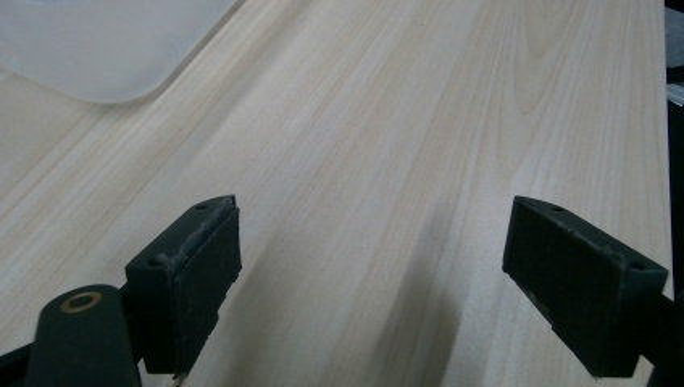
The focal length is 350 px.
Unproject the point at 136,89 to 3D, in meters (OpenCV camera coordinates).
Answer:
(-0.079, -0.040, 0.135)

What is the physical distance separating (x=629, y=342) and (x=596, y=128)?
0.13 meters

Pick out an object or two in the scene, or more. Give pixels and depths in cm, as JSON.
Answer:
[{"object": "container", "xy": [104, 49], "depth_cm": 14.7}]

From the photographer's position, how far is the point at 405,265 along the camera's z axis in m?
0.12

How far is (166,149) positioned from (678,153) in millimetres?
361

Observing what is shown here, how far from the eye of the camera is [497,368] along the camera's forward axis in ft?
0.36

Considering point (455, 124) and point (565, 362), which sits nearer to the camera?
point (565, 362)

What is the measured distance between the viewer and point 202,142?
134 millimetres

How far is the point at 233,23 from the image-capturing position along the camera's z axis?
165 mm

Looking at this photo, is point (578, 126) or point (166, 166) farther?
point (578, 126)

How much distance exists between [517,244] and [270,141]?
9.4 centimetres

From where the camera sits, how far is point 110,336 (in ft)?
0.17

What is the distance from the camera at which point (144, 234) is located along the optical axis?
11.5 centimetres

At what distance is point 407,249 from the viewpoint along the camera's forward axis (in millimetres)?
124

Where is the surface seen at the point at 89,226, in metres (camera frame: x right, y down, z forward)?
(-0.083, 0.011, 0.114)

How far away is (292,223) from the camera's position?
12.4cm

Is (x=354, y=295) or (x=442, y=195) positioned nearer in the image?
(x=354, y=295)

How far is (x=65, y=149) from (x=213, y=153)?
0.05 m
